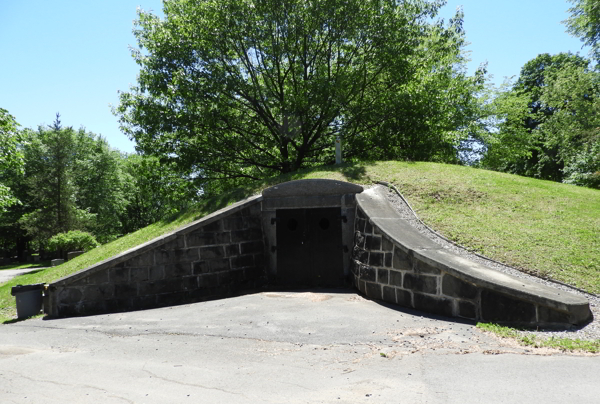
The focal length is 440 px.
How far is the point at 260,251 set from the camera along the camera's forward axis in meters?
11.4

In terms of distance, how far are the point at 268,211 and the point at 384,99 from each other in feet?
28.9

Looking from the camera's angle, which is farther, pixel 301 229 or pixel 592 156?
pixel 592 156

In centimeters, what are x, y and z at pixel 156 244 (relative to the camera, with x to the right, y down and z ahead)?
(-318, 94, 971)

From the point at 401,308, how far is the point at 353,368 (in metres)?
3.16

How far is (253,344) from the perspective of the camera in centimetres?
587

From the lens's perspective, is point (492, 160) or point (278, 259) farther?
point (492, 160)

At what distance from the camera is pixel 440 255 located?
24.3ft

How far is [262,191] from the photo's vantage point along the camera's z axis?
38.4ft

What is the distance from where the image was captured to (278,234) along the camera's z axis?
11258 mm

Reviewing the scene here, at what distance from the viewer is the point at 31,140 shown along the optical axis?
39.4 meters

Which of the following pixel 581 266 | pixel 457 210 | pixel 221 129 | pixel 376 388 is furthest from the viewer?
pixel 221 129

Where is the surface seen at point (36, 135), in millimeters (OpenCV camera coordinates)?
(-24810, -6261, 41281)

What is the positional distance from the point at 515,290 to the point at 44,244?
119 ft

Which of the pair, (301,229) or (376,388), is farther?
(301,229)

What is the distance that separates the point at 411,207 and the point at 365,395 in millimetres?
6794

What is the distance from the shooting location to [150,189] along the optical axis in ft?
68.2

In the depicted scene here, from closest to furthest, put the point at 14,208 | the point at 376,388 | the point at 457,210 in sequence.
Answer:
the point at 376,388, the point at 457,210, the point at 14,208

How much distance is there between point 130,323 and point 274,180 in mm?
6832

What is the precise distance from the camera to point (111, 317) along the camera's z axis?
27.8 ft

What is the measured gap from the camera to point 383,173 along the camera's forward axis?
12477mm

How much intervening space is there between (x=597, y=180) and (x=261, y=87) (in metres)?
18.6

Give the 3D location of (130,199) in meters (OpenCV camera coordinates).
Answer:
(-18.58, -0.27, 48.06)
